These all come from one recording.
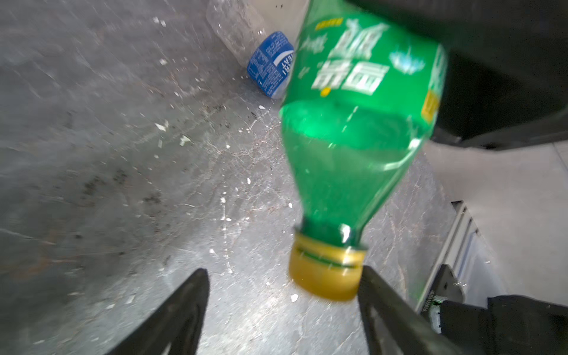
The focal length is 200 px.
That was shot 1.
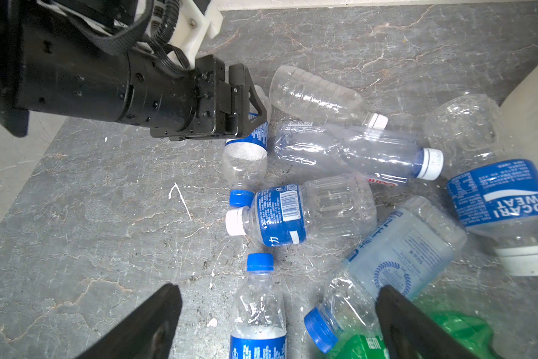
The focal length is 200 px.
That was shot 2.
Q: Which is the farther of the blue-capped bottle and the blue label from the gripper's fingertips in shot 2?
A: the blue label
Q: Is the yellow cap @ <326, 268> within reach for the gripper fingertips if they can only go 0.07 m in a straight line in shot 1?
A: yes
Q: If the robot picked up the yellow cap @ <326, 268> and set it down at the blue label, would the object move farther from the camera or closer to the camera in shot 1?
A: farther
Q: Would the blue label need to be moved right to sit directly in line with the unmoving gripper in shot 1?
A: yes
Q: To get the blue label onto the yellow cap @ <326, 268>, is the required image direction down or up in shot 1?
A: down
